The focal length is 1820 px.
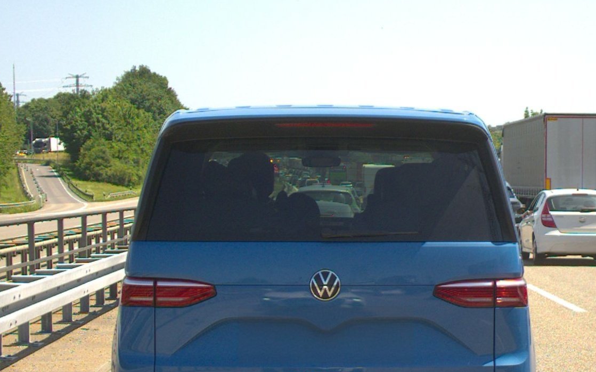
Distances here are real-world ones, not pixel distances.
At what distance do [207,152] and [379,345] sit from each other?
3.65 ft

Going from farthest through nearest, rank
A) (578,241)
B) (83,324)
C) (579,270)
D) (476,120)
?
1. (578,241)
2. (579,270)
3. (83,324)
4. (476,120)

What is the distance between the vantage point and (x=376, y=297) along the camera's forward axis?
767cm

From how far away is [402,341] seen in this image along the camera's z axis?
7647 millimetres

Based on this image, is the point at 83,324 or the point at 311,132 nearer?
the point at 311,132

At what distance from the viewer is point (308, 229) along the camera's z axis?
821 centimetres

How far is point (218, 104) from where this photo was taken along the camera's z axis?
309 inches

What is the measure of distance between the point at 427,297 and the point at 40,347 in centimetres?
884

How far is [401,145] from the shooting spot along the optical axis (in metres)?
7.75

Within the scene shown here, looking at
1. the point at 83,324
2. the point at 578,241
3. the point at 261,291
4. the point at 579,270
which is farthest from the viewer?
the point at 578,241

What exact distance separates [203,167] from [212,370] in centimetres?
86

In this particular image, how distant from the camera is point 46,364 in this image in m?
14.5

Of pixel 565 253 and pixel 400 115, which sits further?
pixel 565 253

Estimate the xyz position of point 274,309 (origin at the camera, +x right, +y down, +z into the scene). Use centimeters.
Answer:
(-10, 52, 770)

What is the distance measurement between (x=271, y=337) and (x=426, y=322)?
695mm

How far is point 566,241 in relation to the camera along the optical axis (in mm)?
34706

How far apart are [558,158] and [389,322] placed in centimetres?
5365

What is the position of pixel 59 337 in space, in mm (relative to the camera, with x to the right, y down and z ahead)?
(-2213, 1395, 17029)

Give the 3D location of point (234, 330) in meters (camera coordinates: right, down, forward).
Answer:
(-0.27, 0.61, 7.76)

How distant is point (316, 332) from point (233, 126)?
37.0 inches

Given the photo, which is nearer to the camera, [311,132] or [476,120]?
[311,132]

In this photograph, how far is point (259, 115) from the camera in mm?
8145

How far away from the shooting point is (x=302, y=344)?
7736mm
